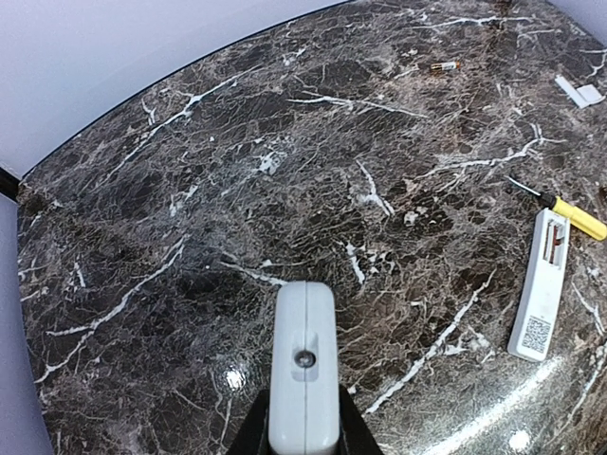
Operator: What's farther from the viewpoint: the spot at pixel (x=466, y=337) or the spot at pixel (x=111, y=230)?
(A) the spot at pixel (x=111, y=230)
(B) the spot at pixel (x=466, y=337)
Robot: A
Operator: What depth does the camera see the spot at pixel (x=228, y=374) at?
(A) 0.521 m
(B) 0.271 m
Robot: B
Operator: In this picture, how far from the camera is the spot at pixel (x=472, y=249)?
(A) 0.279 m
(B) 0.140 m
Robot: A
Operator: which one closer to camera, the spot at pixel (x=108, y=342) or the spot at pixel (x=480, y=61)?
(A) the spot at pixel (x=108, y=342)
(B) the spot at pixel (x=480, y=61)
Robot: A
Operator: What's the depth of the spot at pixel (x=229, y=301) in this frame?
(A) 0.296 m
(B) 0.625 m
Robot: A
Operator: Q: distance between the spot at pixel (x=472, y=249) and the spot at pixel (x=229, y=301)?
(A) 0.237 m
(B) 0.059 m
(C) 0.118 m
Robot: A
